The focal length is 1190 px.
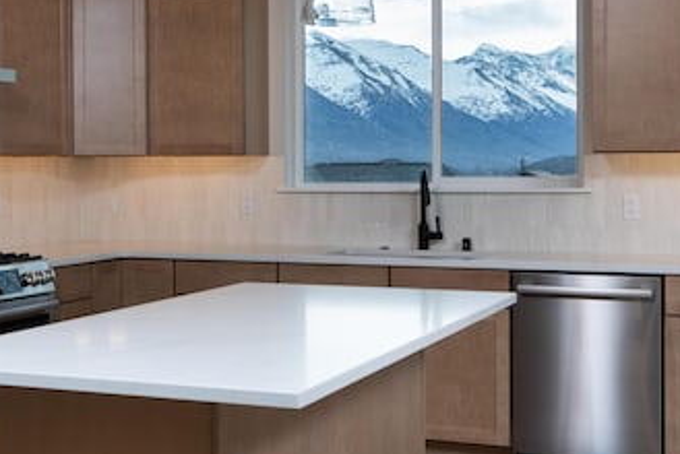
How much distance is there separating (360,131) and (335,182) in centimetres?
27

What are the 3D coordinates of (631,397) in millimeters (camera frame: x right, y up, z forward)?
(1093, -639, 4580)

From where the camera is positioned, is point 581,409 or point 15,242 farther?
point 15,242

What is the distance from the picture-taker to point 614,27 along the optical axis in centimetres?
478

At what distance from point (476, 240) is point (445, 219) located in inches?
6.7

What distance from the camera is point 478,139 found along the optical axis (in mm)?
5481

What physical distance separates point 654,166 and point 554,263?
753mm

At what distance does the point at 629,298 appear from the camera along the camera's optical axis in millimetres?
4552

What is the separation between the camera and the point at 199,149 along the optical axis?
18.1 ft

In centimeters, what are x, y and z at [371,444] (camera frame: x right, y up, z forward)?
(8, -59, 325)

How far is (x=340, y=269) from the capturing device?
4.96 meters

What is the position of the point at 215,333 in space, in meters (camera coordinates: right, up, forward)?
(-0.29, -0.25, 2.76)

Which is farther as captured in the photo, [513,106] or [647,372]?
[513,106]

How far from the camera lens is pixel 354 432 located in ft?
10.2

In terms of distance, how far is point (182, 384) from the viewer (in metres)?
2.13

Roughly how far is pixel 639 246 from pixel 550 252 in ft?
1.21

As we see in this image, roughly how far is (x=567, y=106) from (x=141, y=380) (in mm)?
3555

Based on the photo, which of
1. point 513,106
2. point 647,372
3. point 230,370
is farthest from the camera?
point 513,106

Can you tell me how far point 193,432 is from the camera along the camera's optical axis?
2.44 m

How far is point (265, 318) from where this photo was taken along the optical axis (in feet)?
9.89

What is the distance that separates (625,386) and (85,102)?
8.69ft

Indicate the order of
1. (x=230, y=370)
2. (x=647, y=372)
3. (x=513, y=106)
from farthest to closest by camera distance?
(x=513, y=106), (x=647, y=372), (x=230, y=370)
